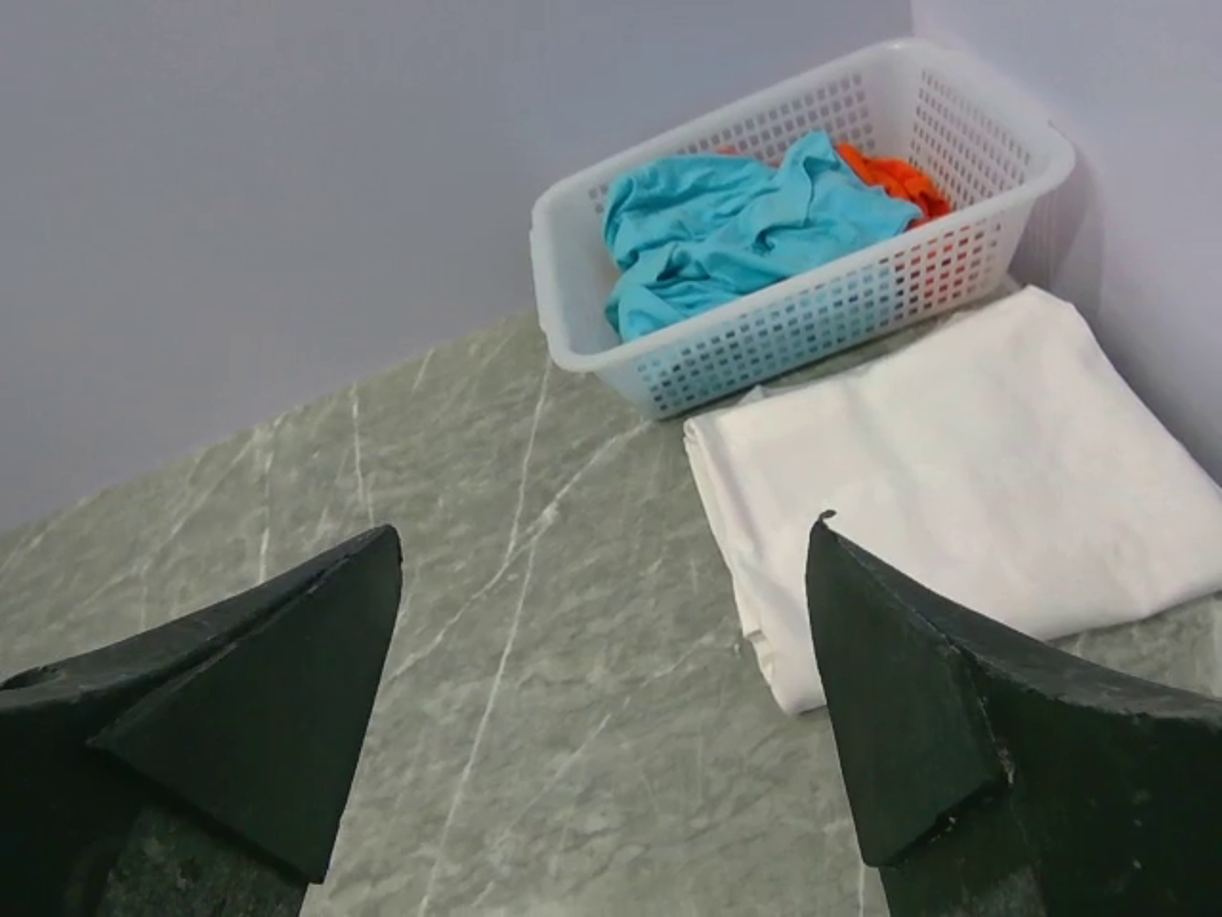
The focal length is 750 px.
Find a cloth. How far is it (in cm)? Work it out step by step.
Position in the image: (986, 457)
Edges: (734, 583), (1160, 425)
Span in the image = √((1160 − 734)² + (583 − 425)²) = 454 px
Actual span ≈ 24.9 cm
Depth = focal length × actual span ÷ span in the image = 750 × 24.9 ÷ 454 = 41.1 cm
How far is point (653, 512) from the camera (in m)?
0.521
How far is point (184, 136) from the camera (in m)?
0.597
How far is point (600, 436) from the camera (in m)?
0.590
